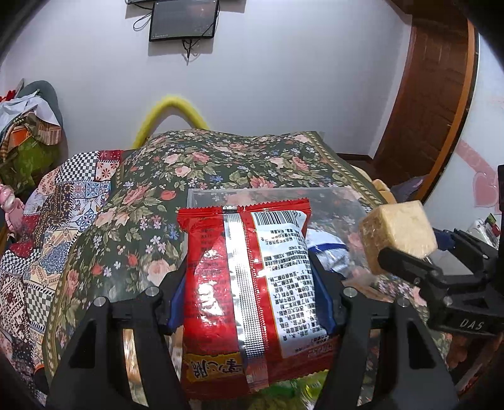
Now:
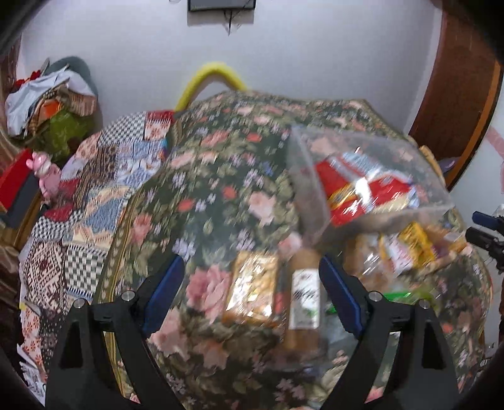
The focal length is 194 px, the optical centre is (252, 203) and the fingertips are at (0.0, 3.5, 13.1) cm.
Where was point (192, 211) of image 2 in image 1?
[101, 277]
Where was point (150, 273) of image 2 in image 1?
[76, 325]
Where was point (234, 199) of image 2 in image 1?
[136, 267]
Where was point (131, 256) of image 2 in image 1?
[65, 307]
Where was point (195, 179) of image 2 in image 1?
[106, 244]
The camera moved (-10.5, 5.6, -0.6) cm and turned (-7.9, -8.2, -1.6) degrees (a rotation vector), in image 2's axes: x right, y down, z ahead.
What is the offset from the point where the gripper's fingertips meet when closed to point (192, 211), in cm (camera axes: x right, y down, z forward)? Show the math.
Match in image 1: (101, 277)
Lens distortion: too large to triangulate
Depth by eye ≈ 23.8 cm
Right of the camera ≈ -7.6 cm
Down from the camera ≈ 0.9 cm
Offset = (right, down, depth) − fingertips = (-7.6, 0.9, 23.8) − (0.0, 3.5, 13.1) = (-7.6, -2.6, 10.7) cm
Is that point where the fingertips would close? no
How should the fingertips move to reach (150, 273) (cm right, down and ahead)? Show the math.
Match in image 1: (76, 325)
Lens distortion: too large to triangulate
Depth by eye ≈ 20.8 cm
Right of the camera ≈ -12.9 cm
Down from the camera ≈ 8.8 cm
Offset = (right, down, depth) − fingertips = (-12.9, 8.8, 20.8) − (0.0, 3.5, 13.1) = (-12.9, 5.3, 7.7) cm
Is that point where the fingertips would close? no
